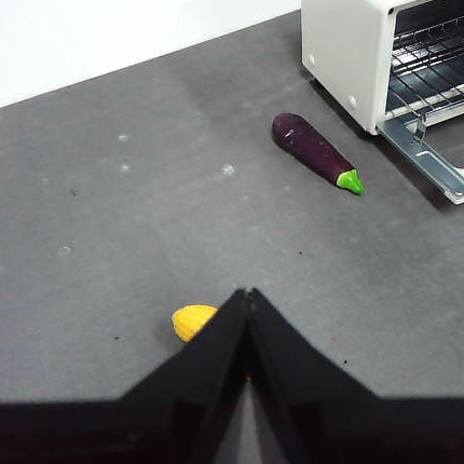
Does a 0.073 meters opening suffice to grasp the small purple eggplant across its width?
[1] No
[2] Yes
2
